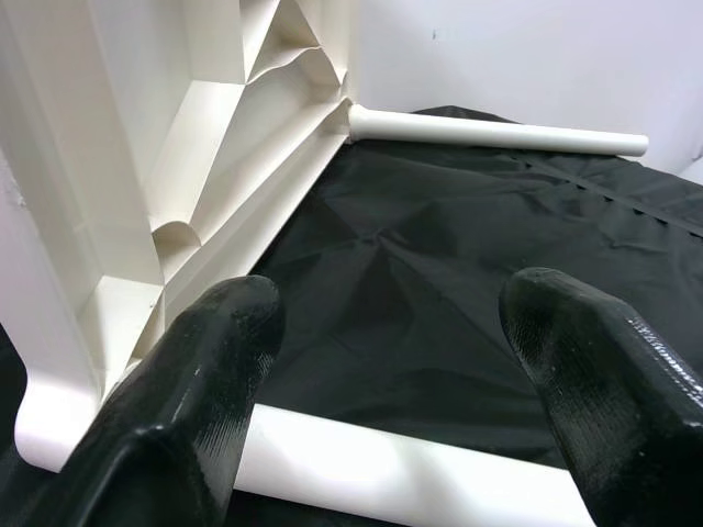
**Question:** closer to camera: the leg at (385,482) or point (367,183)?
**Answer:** leg at (385,482)

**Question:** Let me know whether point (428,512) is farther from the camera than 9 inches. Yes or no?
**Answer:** no

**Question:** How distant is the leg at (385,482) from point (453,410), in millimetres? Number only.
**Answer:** 47

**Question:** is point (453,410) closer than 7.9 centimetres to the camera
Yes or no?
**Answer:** no

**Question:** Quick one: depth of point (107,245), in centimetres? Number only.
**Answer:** 16

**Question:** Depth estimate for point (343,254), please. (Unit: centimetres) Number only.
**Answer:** 28

